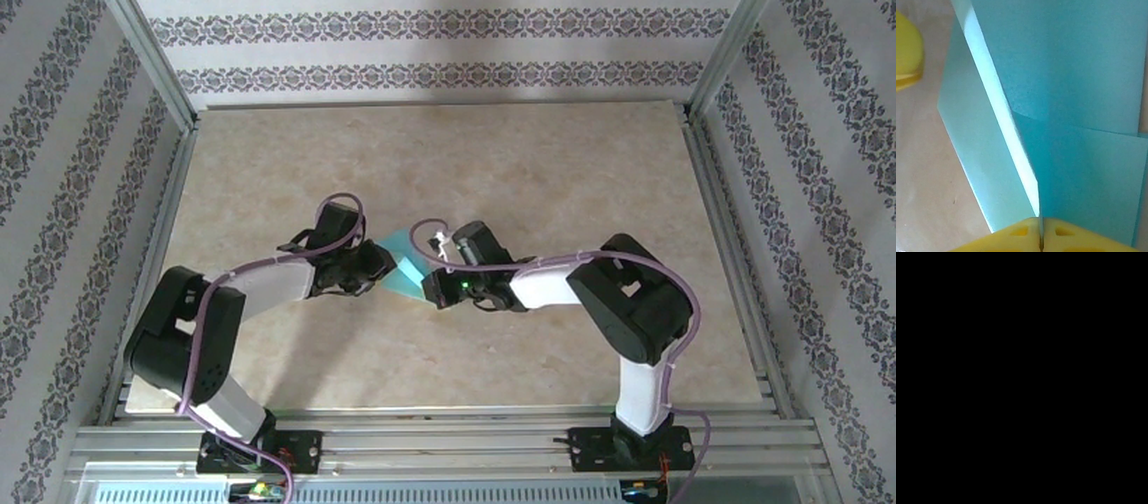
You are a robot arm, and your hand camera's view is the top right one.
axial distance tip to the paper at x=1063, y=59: 3.7 centimetres.
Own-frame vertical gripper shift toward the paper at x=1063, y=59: Up.
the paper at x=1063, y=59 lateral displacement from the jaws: 0.8 centimetres to the right.
